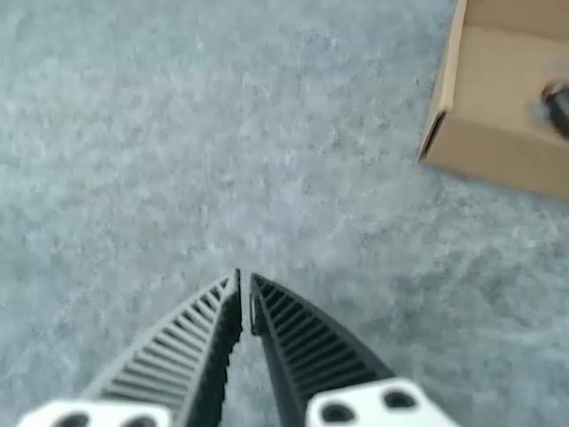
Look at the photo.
How far away does the point at 68,309 sit from the point where this was shot?
[A] 0.192 m
[B] 0.045 m
[C] 0.092 m
A

Of the point at 218,150 and the point at 156,370, which sits deeper in the scene?
[A] the point at 156,370
[B] the point at 218,150
B

Can you tell how much farther the camera is from the point at 230,125 than from the point at 66,314?
[A] 0.095 m
[B] 0.027 m
[C] 0.179 m
[D] 0.051 m
D

Give an estimate of the distance between the point at 156,370 and the point at 164,206.
[A] 0.088 m
[B] 0.055 m
[C] 0.141 m
[D] 0.034 m
C

distance the point at 230,125 and the point at 218,150
Answer in metres.
0.020 m

